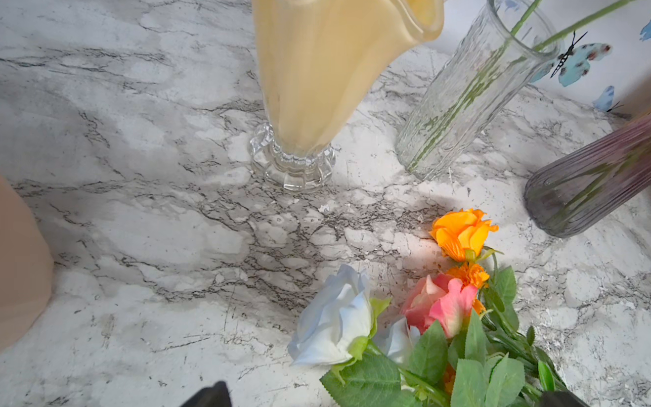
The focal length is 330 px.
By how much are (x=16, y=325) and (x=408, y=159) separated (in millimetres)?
357

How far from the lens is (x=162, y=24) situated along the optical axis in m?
0.411

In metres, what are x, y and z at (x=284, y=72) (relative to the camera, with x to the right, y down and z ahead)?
(-0.024, -0.080, 0.230)

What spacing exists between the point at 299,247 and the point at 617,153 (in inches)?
14.32

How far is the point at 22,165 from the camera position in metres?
0.318

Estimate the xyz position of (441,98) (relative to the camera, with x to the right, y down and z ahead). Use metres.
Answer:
(0.122, -0.102, 0.333)

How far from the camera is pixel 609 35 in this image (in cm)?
51.2

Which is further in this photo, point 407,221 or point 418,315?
point 407,221

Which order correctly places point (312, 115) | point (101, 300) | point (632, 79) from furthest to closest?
point (632, 79) → point (101, 300) → point (312, 115)

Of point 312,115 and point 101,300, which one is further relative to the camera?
point 101,300

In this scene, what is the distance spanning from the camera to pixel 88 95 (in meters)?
0.356

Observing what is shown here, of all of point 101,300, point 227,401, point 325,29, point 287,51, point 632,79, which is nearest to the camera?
point 227,401

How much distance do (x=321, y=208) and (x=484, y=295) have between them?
19.5 centimetres

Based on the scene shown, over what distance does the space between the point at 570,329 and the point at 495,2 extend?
366 millimetres

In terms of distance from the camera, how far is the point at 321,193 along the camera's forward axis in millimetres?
367

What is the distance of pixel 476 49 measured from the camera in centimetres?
28.5

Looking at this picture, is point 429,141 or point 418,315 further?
point 429,141

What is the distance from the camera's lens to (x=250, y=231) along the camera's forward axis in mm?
332

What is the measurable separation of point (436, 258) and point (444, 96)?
0.166 m

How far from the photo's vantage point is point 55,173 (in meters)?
0.320

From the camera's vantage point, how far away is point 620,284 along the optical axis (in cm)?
42.3

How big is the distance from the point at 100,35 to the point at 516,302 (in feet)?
1.736

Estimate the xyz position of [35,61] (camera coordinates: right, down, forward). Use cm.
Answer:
(-25.7, -12.0, 35.9)
